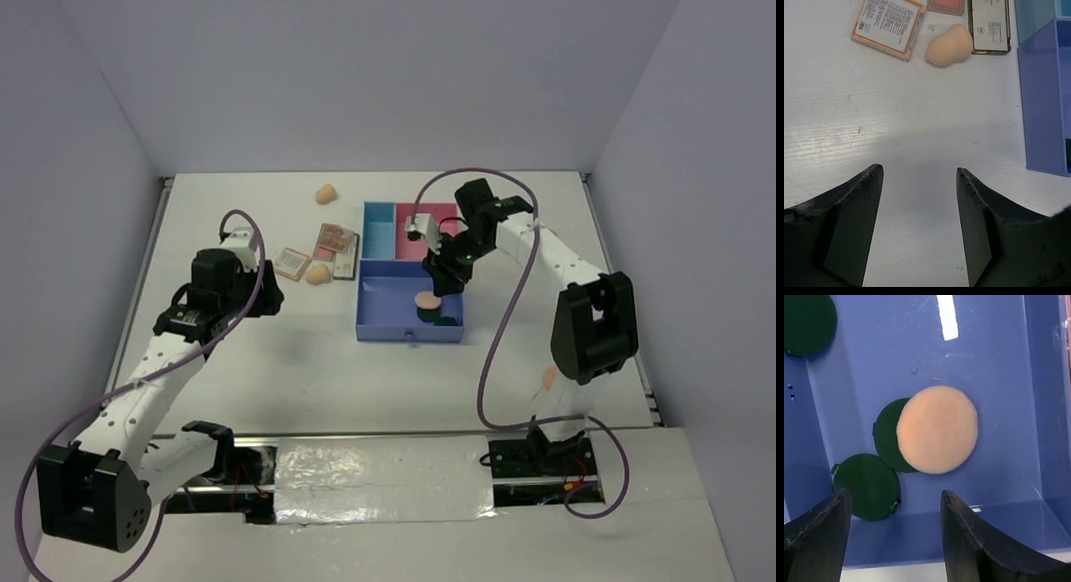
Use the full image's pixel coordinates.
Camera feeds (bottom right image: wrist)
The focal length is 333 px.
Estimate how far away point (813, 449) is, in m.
0.239
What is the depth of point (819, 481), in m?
0.243
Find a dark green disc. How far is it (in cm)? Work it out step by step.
Pixel: (884, 433)
Opposite edges: (890, 403), (895, 469)
Span in pixels = √((895 − 890)² + (469 − 403)²) = 66 px
True span ≈ 4.9 cm
Distance = focal length × true span ÷ span in pixels = 333 × 4.9 ÷ 66 = 24.7 cm
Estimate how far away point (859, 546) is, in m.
0.226
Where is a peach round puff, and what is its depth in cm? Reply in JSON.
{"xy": [938, 430], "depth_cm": 22.1}
